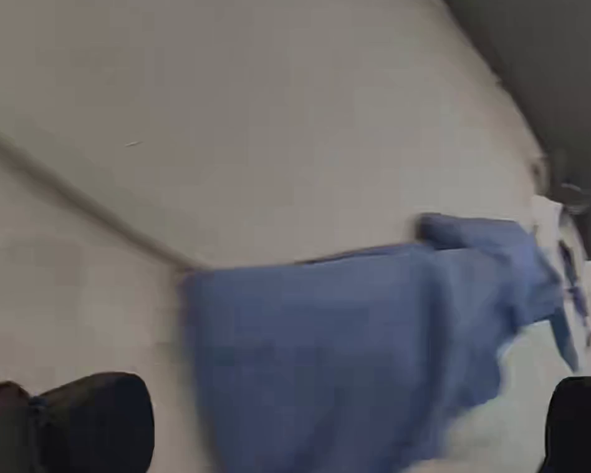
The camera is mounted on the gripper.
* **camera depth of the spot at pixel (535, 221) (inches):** 20
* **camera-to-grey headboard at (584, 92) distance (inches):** 25
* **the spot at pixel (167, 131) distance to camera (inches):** 8
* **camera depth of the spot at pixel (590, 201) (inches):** 25
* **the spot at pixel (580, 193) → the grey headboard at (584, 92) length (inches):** 11
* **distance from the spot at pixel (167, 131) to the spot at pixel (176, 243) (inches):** 3
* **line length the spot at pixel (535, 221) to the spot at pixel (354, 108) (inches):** 16
